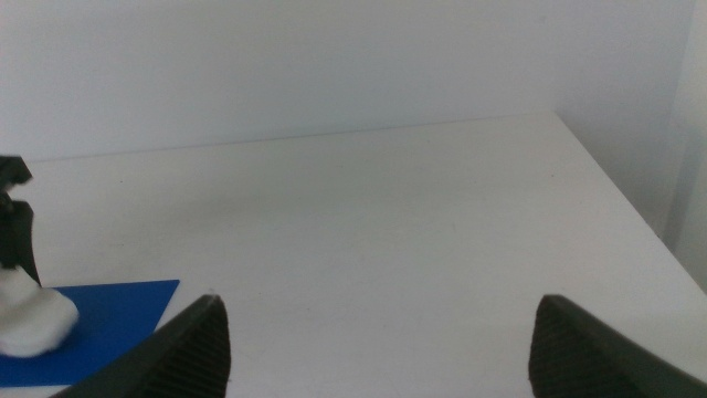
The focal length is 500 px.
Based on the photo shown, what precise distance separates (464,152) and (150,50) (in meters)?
0.383

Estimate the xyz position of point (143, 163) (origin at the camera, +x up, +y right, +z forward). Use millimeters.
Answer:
(48, -252, 621)

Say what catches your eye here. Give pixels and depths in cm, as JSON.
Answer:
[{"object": "shoe", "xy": [31, 316], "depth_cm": 33.7}]

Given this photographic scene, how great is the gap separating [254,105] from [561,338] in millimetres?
564

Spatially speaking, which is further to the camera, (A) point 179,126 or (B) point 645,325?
(A) point 179,126

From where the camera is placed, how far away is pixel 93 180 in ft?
1.947

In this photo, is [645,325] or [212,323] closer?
[212,323]

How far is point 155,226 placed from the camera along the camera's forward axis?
19.12 inches

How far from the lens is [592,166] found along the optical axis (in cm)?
49.8

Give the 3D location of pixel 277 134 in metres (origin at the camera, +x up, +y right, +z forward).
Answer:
(0.086, -0.088, 0.642)

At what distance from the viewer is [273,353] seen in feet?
1.066

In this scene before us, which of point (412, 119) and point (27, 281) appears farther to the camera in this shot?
point (412, 119)

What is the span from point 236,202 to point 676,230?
0.540 m

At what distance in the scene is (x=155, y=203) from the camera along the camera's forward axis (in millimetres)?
527

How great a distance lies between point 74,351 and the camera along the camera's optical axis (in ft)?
1.137

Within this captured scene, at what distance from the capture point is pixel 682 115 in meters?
0.600

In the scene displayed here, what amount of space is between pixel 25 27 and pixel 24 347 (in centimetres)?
41.5

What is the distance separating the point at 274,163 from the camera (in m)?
0.580
